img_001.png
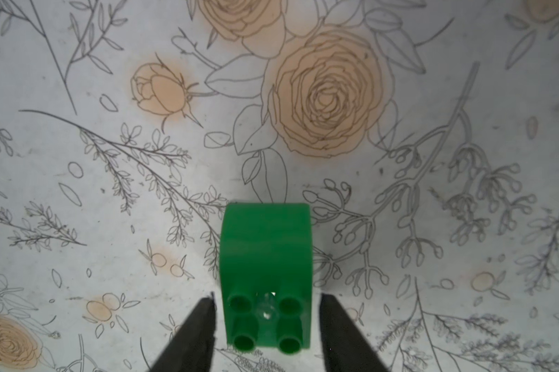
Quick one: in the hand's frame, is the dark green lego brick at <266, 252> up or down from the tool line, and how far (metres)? up by 0.033 m
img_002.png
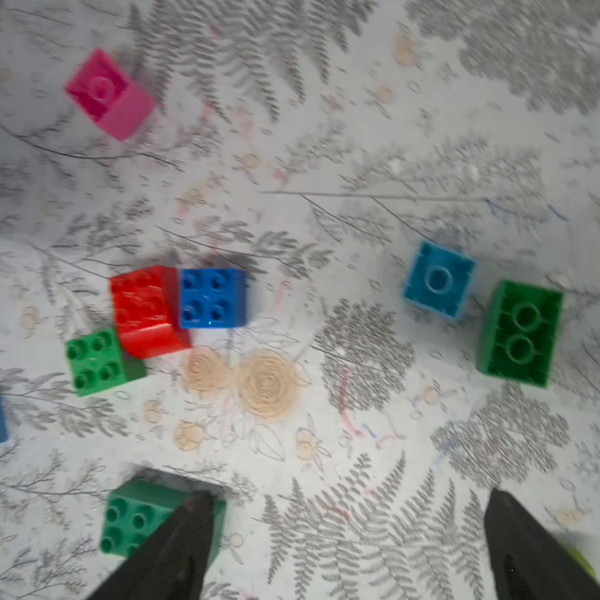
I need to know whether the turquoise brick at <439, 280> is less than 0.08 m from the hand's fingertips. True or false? false
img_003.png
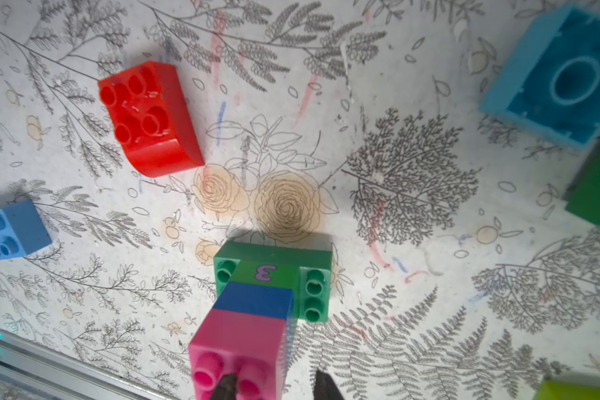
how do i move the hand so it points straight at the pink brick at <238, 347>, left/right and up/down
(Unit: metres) left by 0.013 m, up by 0.012 m
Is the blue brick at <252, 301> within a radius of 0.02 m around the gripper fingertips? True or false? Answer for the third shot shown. false
